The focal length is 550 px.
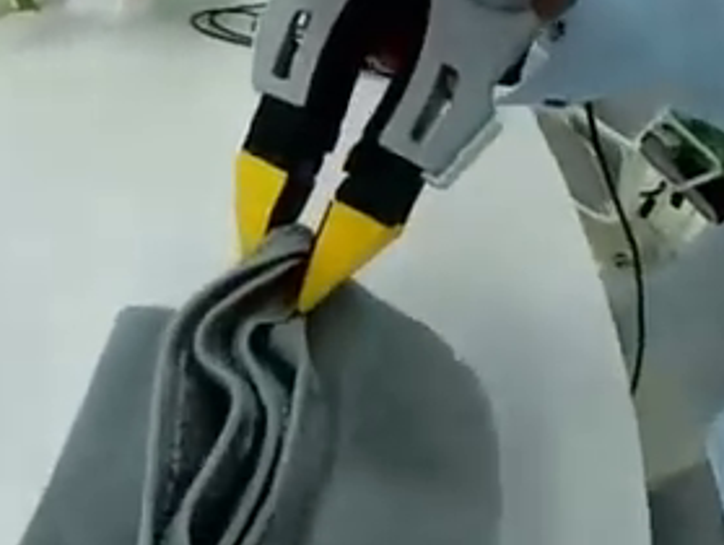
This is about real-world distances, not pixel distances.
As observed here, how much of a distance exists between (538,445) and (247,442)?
214mm

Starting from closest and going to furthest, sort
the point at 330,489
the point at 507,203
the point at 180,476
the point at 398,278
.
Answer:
1. the point at 180,476
2. the point at 330,489
3. the point at 398,278
4. the point at 507,203

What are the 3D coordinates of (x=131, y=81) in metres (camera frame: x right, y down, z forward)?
(-0.205, -0.196, 0.484)

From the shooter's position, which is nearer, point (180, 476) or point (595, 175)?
point (180, 476)

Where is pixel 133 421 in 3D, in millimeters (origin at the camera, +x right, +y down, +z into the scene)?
(-95, 61, 210)

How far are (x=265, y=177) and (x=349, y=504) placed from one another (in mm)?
131

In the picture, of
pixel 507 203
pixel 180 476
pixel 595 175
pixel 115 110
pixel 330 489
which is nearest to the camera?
pixel 180 476

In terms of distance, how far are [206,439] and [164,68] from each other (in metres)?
0.482

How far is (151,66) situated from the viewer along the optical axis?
0.522m

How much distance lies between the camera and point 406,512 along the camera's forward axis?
0.714ft

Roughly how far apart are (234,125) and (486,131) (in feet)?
1.077

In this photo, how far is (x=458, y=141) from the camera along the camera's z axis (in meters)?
0.171

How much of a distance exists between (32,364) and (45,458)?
54 millimetres

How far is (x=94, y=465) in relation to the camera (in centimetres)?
19.1

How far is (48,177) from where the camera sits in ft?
1.125

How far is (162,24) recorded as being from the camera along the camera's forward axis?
2.076 feet

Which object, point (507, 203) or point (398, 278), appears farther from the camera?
point (507, 203)

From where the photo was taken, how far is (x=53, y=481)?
18.3 cm

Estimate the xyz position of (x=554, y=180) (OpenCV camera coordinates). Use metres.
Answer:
(0.220, -0.111, 0.593)

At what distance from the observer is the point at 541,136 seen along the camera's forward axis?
699 millimetres

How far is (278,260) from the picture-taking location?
0.193 metres

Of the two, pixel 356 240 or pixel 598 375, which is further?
pixel 598 375

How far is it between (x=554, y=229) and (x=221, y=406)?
420 millimetres
